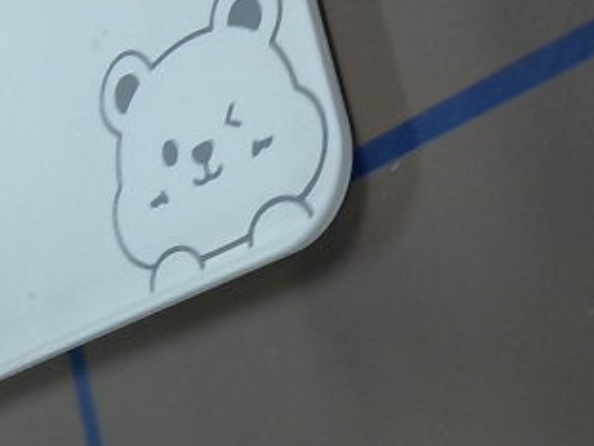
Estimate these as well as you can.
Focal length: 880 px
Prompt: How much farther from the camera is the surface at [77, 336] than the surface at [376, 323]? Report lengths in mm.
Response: 91 millimetres.

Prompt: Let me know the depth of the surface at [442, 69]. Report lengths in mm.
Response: 272 millimetres.

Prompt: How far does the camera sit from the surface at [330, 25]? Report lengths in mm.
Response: 303 millimetres.

